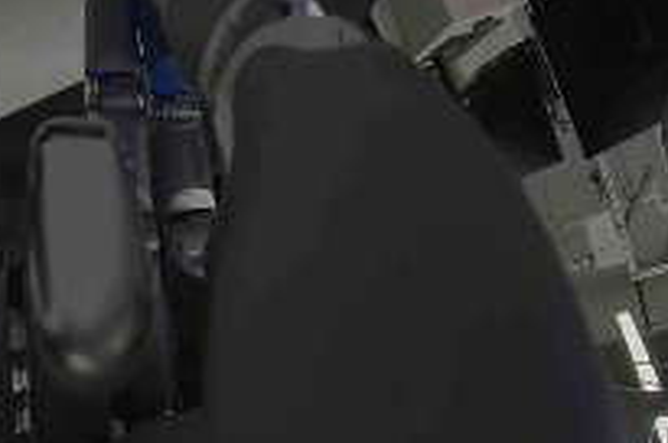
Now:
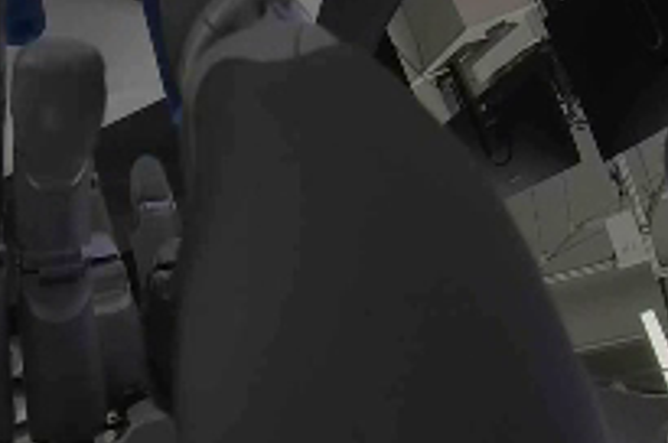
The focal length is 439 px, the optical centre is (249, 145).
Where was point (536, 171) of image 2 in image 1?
[519, 166]
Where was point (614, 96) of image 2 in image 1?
[598, 94]
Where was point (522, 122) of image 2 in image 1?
[506, 118]
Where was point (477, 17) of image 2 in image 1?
[464, 11]
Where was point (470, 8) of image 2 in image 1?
[457, 1]
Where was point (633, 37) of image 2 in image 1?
[620, 36]
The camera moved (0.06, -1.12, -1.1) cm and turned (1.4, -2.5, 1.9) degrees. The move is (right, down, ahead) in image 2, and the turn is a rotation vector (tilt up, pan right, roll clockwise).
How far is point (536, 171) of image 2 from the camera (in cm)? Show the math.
Match in image 1: (519, 166)
Lens distortion: too large to triangulate
Estimated depth ≈ 138.6 cm
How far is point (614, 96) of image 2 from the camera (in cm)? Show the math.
Match in image 1: (598, 94)
Lens distortion: too large to triangulate
Estimated depth ≈ 83.7 cm
